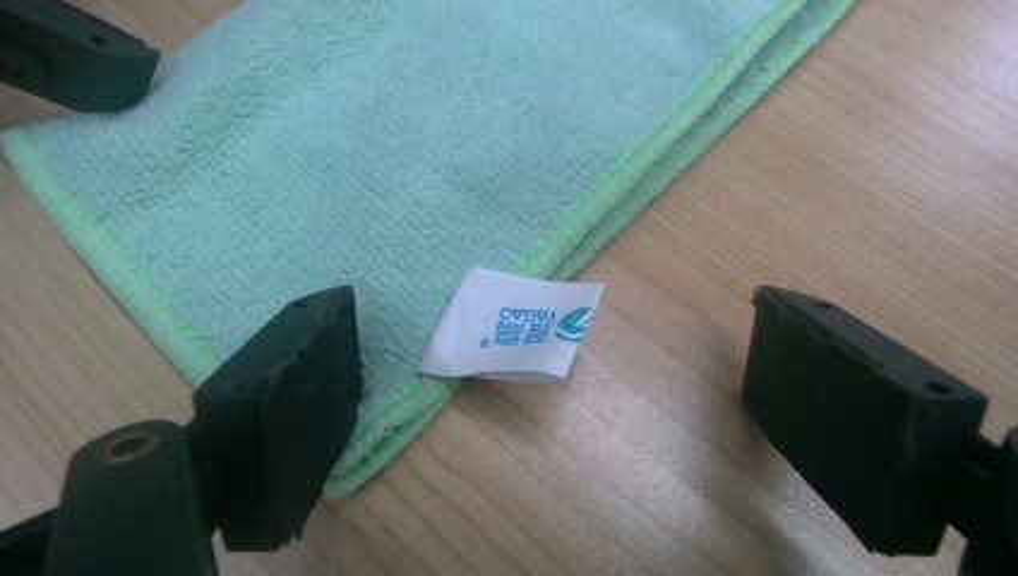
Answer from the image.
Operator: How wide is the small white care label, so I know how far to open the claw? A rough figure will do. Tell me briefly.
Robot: The true width of the small white care label is 24 millimetres.
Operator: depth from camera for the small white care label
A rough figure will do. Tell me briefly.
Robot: The range from the camera to the small white care label is 84 millimetres.
